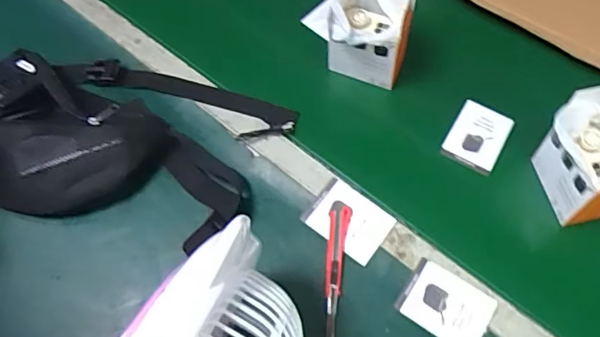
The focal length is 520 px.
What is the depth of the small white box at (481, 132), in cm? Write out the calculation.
Edges: (491, 109), (463, 164)
True size ≈ 8.6 cm
Size in pixels = √((491 - 463)² + (164 - 109)²) = 62 px
Distance from the camera = focal length · true size / size in pixels = 520 · 8.6 / 62 = 72.1 cm
